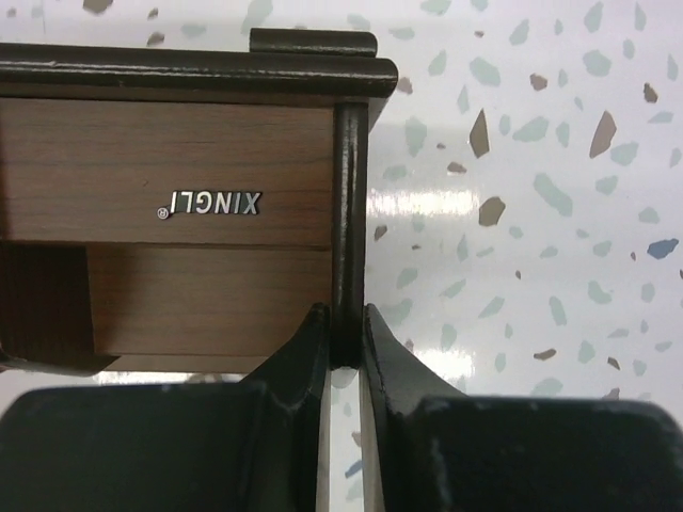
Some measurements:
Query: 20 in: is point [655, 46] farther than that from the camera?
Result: No.
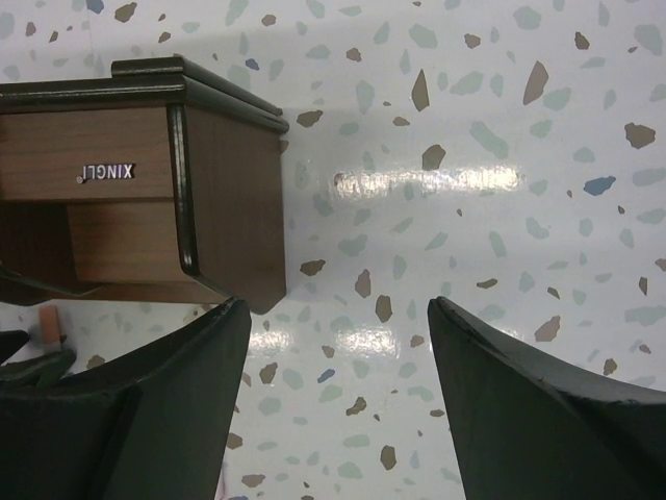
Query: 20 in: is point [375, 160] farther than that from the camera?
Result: No.
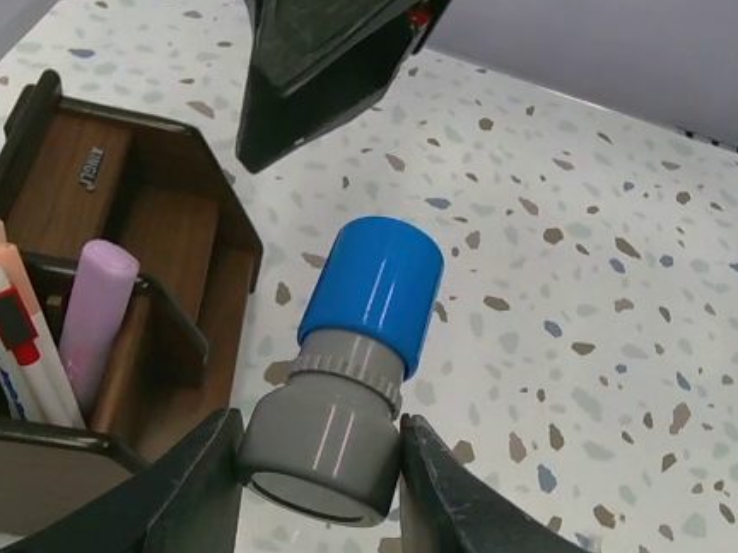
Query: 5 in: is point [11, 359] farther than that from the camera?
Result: Yes.
